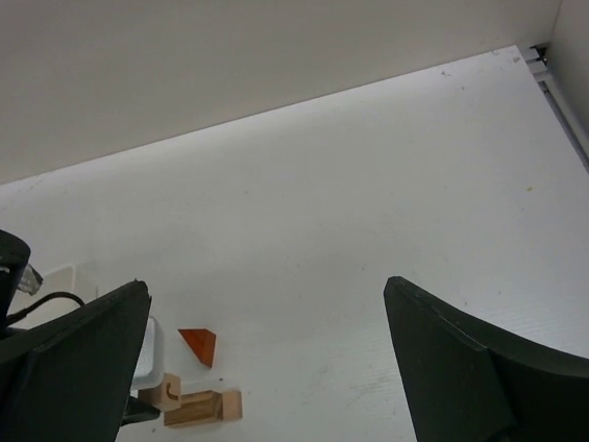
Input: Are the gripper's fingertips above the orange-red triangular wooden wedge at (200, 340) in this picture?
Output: yes
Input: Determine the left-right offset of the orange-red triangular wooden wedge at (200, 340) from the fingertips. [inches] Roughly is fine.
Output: 4 to the left
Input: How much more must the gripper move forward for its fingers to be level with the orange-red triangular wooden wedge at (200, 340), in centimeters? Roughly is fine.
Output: 14
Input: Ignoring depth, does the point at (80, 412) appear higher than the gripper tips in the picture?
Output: no
